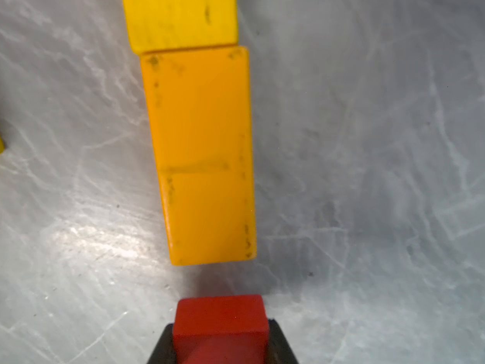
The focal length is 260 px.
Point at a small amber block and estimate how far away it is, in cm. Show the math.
Position in the image: (197, 84)
Edges: (193, 51), (212, 262)
Size in the image = sqrt((212 - 193)**2 + (262 - 51)**2) = 212 px
Physical size ~ 6.0 cm
Depth = focal length * physical size / size in the image = 260 * 6.0 / 212 = 7.4 cm
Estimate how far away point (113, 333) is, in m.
0.11
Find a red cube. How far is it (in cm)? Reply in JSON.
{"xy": [220, 328], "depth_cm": 8.3}
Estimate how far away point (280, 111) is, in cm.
8.8
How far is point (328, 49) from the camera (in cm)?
8.2
